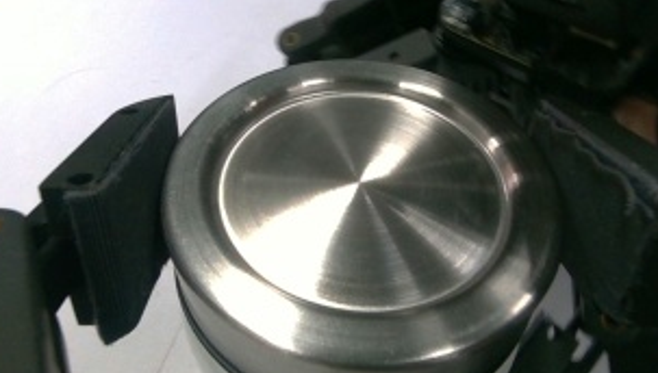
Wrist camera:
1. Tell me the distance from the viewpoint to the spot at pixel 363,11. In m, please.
0.137 metres
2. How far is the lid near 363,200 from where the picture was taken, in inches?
3.3 inches
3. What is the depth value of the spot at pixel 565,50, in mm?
110 millimetres
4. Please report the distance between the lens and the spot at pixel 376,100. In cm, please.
9.7 centimetres
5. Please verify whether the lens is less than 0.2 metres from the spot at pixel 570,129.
yes
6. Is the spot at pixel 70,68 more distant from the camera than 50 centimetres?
no
